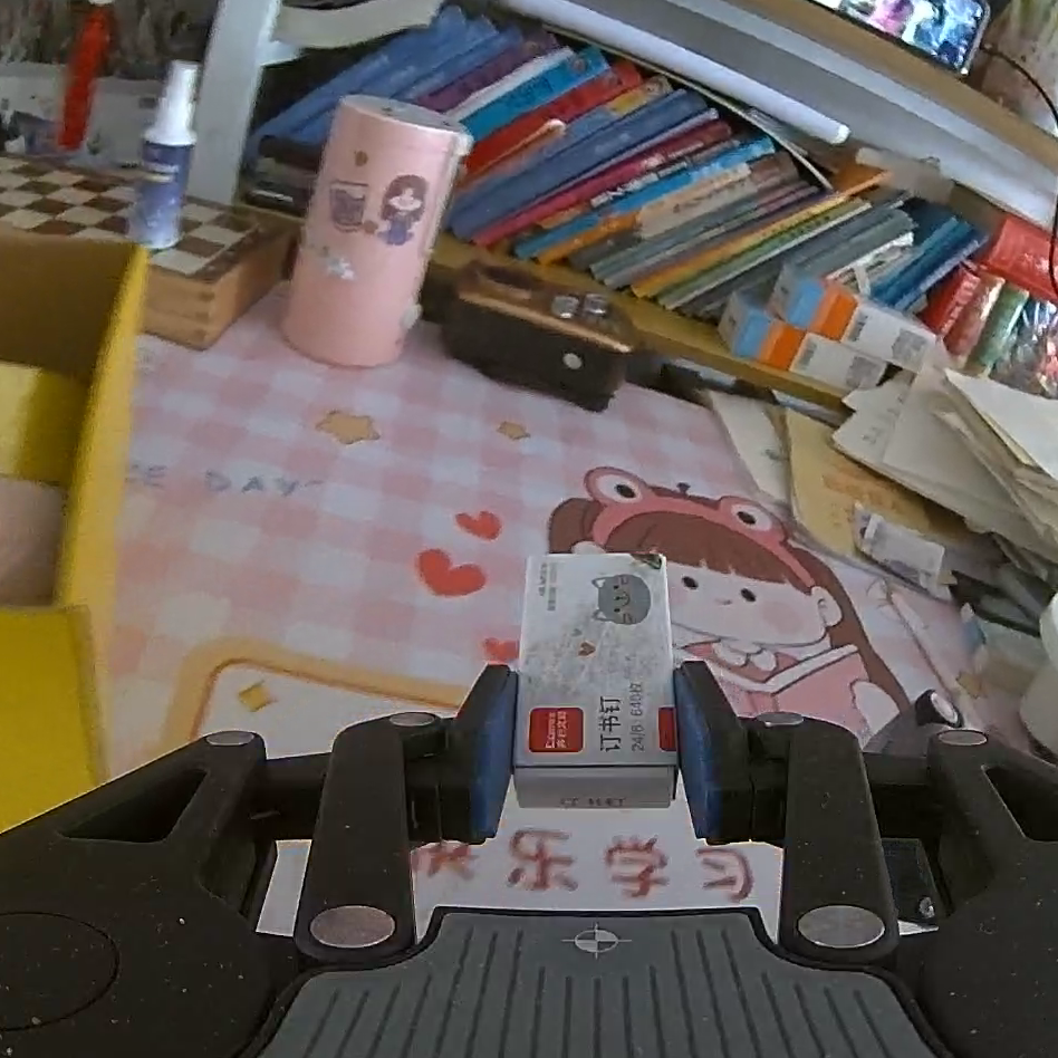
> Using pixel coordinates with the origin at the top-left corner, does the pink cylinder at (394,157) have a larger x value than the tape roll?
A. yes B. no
A.
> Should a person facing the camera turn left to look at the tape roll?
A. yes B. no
B.
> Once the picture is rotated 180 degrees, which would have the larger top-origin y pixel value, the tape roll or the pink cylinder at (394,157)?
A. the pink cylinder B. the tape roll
A.
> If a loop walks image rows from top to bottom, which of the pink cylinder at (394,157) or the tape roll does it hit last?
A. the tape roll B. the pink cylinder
A.
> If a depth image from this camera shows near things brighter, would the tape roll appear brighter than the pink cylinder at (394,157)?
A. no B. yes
B.
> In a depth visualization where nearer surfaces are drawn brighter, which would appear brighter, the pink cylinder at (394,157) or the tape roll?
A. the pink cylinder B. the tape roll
B.
